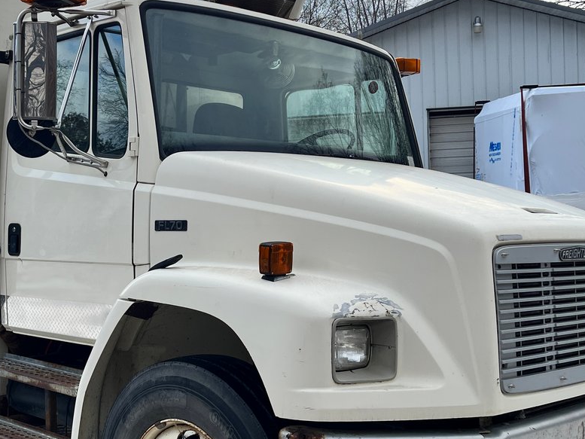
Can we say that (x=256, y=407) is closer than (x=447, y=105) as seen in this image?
Yes

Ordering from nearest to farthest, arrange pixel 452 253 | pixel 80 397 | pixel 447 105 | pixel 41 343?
pixel 452 253, pixel 80 397, pixel 41 343, pixel 447 105

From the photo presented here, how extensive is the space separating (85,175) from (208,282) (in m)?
1.17

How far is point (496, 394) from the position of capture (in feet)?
10.2

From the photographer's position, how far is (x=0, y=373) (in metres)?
4.64

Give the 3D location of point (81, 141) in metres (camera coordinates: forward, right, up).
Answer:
(4.17, -1.01, 0.37)

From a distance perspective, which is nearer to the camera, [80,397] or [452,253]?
[452,253]

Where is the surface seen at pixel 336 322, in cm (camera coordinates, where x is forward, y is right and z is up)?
(305, 15, -35)

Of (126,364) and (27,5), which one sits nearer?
(126,364)

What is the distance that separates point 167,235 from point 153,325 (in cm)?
42

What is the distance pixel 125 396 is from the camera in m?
3.58

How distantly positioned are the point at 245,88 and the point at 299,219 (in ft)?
3.45

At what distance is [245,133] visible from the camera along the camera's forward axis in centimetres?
413

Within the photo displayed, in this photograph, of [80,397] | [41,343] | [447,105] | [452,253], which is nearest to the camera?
[452,253]

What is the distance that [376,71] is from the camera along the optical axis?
506 cm

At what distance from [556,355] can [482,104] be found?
16.1m

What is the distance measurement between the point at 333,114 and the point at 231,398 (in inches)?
74.9

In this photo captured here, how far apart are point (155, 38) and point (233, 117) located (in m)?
0.51

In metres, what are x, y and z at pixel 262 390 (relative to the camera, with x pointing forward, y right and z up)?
(3.31, -0.11, -0.64)

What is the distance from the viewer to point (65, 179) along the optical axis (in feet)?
14.1

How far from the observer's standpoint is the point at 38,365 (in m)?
4.63

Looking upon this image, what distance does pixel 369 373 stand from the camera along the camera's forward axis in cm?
314

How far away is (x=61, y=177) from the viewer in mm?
4318
